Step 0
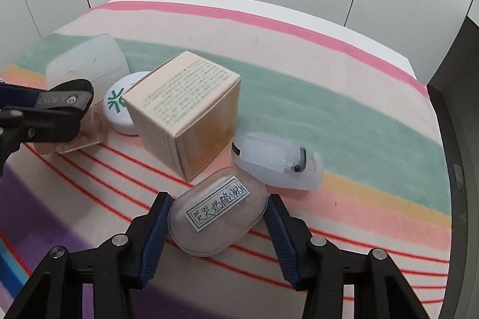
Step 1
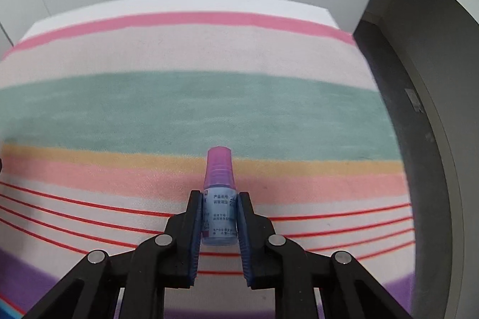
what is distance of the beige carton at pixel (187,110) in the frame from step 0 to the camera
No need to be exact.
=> Around 0.10 m
